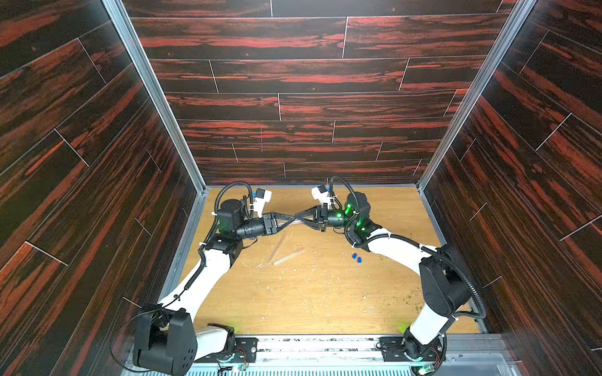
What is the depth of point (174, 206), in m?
1.012
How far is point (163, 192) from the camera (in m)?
0.910
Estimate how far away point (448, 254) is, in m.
0.487
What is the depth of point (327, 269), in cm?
93.2
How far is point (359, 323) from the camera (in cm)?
80.8
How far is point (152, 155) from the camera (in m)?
0.862
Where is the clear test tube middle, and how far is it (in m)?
(282, 239), 1.010 m
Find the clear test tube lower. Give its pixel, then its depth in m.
(300, 251), 0.978 m
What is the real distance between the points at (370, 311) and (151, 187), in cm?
92.4
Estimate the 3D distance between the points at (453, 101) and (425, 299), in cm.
80.1
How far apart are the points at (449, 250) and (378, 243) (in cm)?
16.2
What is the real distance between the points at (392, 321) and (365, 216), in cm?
42.7
